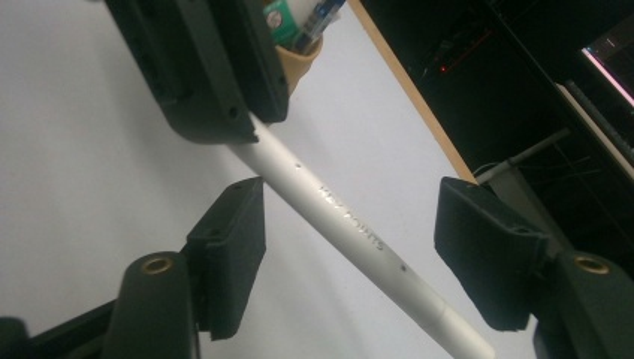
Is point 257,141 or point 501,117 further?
point 501,117

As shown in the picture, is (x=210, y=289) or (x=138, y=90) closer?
(x=210, y=289)

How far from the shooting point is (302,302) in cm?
19.1

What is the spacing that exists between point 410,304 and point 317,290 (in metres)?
0.106

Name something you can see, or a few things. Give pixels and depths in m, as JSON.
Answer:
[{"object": "barrel", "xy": [352, 225], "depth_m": 0.100}]

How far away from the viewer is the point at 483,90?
5.765 feet

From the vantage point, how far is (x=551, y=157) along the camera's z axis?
160.5cm

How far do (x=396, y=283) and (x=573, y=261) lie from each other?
0.050 metres

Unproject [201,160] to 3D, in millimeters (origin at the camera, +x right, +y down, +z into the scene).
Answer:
(-72, -12, 200)

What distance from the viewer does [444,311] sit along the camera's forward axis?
0.105 meters

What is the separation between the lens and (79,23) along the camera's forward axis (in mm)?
199

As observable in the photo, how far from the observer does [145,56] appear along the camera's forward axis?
0.077m

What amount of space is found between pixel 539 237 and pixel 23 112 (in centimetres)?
21.1

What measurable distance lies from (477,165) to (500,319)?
1.853 metres

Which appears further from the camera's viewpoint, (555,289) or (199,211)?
(199,211)

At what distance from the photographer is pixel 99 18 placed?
0.686 feet

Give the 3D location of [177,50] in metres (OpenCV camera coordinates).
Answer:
(-0.031, -0.029, 0.072)

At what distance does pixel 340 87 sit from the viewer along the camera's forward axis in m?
0.348
